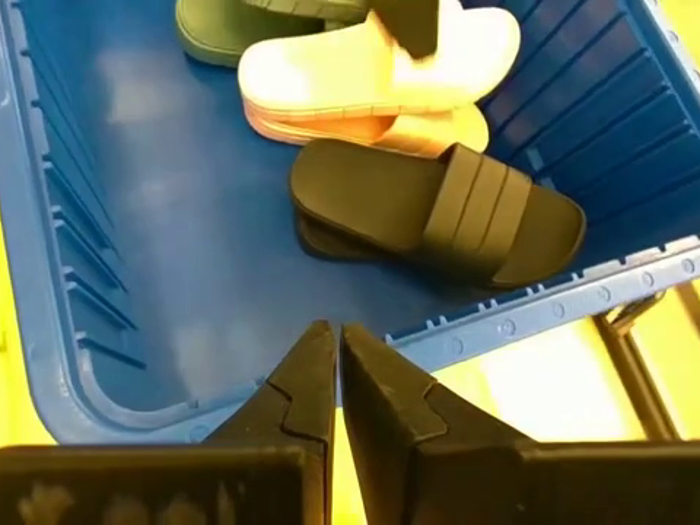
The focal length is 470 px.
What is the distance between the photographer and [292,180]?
399 millimetres

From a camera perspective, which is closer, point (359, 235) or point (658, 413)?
point (359, 235)

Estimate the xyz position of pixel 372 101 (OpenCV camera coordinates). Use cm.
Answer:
(1.8, -13.8, 40.8)

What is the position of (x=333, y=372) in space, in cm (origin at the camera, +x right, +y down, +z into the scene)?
(-0.3, 1.9, 8.1)

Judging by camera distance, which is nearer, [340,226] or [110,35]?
[340,226]

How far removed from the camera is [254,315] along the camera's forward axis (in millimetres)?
411

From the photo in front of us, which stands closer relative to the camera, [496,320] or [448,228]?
[496,320]

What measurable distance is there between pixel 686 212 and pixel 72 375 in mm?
395

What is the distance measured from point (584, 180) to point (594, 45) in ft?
0.351

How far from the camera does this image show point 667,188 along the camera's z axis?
0.362m

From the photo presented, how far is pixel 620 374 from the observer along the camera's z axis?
0.498 meters

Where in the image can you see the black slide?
(435, 204)

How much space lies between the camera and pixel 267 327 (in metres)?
0.412

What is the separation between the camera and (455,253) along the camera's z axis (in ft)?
1.201

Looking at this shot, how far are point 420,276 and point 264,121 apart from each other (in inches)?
8.10

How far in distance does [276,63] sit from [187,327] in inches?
9.47

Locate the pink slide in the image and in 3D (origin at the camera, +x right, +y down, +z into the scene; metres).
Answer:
(378, 73), at (0.024, -0.165, 0.418)

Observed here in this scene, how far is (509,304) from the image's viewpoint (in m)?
0.262

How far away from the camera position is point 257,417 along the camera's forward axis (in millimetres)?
64
